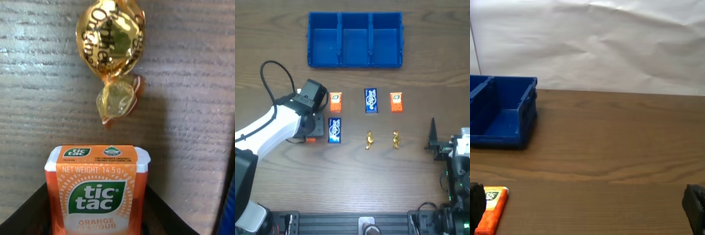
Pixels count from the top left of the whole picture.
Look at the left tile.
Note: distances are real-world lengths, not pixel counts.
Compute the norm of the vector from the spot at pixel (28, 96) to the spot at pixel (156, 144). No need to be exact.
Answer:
The distance is about 0.06 m.
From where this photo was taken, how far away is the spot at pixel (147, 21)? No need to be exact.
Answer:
Approximately 0.09 m.
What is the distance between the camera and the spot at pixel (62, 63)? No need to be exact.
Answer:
About 0.09 m.
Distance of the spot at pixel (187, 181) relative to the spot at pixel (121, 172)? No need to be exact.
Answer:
Around 0.05 m.
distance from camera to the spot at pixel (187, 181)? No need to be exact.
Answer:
Estimated at 0.11 m.
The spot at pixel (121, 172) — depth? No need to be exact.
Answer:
Estimated at 0.08 m.
